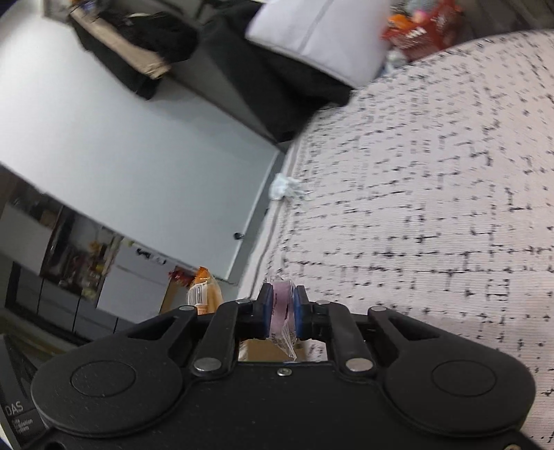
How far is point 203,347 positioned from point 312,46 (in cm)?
55.7

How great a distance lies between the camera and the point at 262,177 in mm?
1679

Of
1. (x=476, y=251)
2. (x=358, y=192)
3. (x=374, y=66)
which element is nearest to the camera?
(x=476, y=251)

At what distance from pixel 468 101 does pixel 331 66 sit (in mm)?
295

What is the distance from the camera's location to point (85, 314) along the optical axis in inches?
90.94

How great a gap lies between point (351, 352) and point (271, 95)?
571 millimetres

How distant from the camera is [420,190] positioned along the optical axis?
28.8 centimetres

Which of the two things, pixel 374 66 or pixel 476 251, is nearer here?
pixel 476 251

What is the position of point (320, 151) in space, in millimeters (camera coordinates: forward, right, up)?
(504, 74, 155)

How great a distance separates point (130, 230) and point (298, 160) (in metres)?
1.085

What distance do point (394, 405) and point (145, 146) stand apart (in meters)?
1.531

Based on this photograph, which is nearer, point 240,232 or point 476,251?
point 476,251

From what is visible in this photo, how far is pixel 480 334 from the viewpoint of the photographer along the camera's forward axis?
0.542 ft

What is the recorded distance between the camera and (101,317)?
7.976 feet

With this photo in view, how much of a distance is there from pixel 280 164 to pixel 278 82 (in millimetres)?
1257

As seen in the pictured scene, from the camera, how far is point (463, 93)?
0.267 metres

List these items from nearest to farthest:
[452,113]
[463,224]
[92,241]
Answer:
[463,224], [452,113], [92,241]

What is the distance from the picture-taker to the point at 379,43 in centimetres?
42.1

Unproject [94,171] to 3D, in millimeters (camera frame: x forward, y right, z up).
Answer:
(1084, -1015, 304)

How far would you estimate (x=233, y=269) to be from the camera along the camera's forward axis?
1528 millimetres

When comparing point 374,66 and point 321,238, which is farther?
point 374,66

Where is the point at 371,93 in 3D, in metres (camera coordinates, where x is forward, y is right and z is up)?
(0.426, 0.168, 0.257)

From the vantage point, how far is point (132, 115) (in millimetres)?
1189
